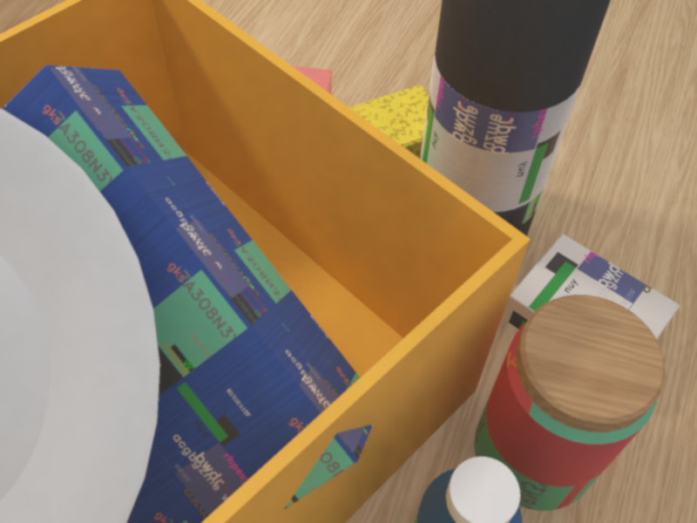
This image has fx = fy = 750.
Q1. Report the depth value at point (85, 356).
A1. 309 millimetres.

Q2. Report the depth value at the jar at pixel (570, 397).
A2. 347 millimetres.

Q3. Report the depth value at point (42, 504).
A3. 304 millimetres.

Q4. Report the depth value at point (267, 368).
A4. 314 millimetres.

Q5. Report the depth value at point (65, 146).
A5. 312 millimetres.

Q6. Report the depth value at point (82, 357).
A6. 309 millimetres.

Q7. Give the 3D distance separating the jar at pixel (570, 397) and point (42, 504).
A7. 232 millimetres.

